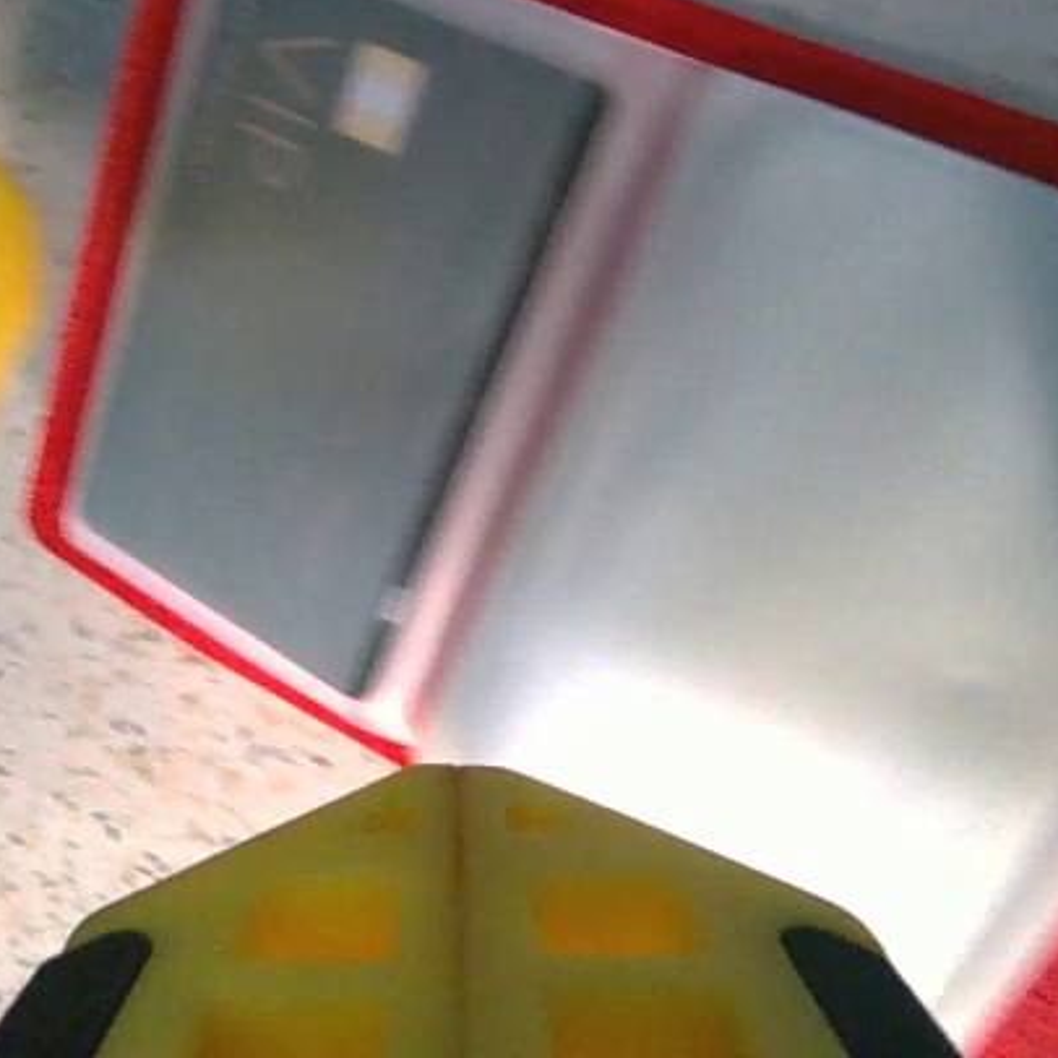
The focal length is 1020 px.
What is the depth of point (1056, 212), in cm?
9.6
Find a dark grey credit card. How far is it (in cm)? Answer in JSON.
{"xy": [376, 160], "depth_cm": 12.4}
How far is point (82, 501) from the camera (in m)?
0.156
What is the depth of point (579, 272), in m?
0.116
